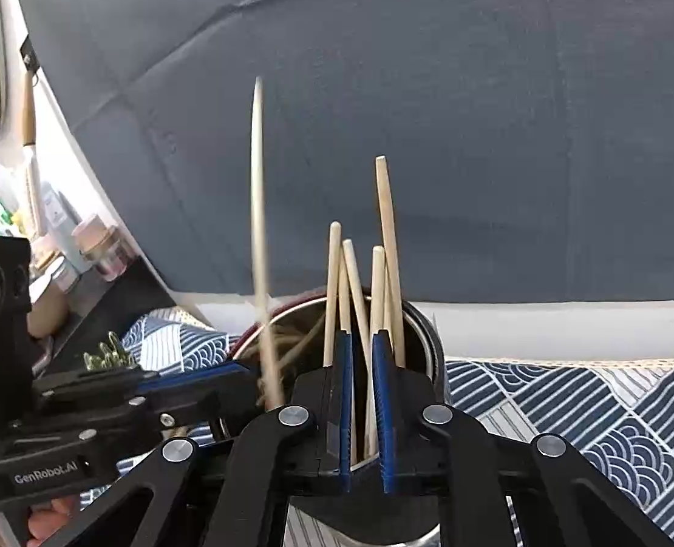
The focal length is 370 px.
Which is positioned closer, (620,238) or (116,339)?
(620,238)

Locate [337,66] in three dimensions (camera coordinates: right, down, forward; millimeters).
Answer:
(0, -145, 234)

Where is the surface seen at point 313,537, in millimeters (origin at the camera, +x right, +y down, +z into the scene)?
(-20, 203, 234)

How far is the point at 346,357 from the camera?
0.355ft

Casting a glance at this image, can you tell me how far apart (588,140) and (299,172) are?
234mm

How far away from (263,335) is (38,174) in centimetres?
48.0

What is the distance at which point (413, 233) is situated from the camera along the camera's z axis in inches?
12.35

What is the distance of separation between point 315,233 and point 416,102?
0.168 metres

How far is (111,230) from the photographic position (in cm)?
52.4

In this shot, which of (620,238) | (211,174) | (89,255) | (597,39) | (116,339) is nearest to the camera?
(597,39)

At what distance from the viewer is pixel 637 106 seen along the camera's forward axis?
0.538ft

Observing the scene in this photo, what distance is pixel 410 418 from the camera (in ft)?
0.264

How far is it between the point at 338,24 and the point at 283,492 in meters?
0.257

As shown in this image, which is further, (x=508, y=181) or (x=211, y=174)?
(x=211, y=174)

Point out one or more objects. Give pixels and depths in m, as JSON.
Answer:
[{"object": "metal utensil cup", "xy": [421, 331], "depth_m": 0.160}]

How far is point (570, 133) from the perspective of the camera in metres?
0.200

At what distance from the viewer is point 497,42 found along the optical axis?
0.181 meters

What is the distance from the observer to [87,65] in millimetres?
318
